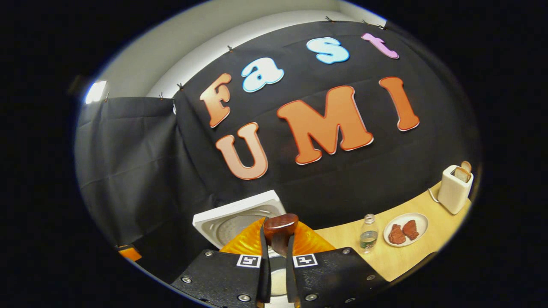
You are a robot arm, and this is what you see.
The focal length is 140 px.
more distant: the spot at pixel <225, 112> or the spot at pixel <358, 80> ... the spot at pixel <225, 112>
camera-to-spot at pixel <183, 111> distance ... 81.7 centimeters
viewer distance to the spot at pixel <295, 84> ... 55.3 centimeters
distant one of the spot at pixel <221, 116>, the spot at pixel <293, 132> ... the spot at pixel <221, 116>
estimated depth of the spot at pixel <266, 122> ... 63.7 centimeters
